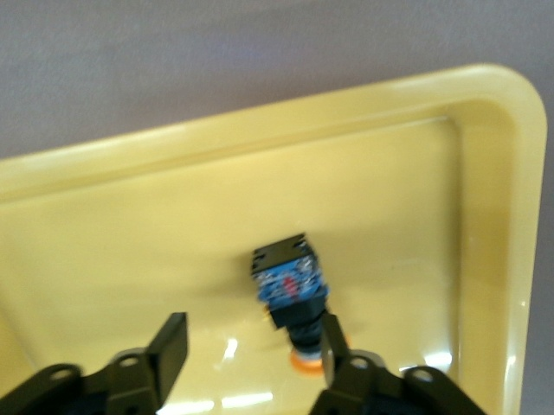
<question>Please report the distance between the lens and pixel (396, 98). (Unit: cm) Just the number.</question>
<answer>14.9</answer>
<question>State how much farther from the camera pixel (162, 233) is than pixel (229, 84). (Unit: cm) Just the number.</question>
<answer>2.5</answer>
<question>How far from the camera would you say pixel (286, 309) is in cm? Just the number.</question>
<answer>17.9</answer>
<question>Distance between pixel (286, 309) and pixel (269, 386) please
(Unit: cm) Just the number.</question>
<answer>9.3</answer>
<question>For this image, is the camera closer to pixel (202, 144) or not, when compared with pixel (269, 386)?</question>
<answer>yep</answer>
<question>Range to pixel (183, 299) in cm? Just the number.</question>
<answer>20.7</answer>
